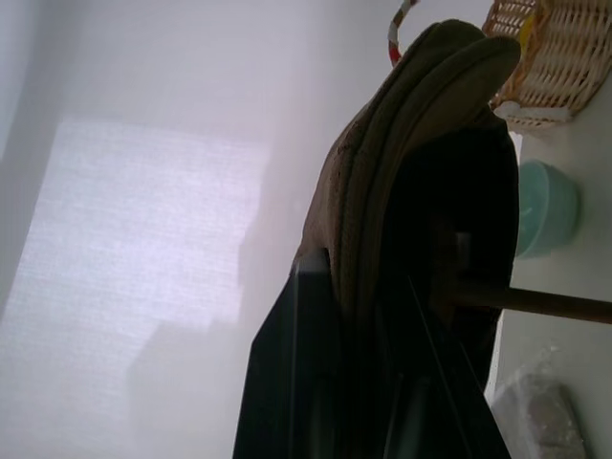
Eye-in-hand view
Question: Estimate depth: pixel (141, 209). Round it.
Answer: Roughly 71 cm.

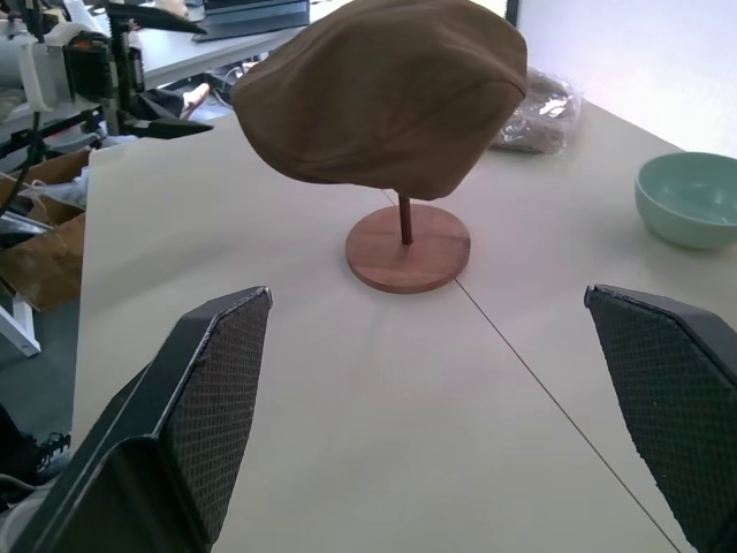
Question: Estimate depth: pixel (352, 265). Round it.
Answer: Roughly 50 cm.

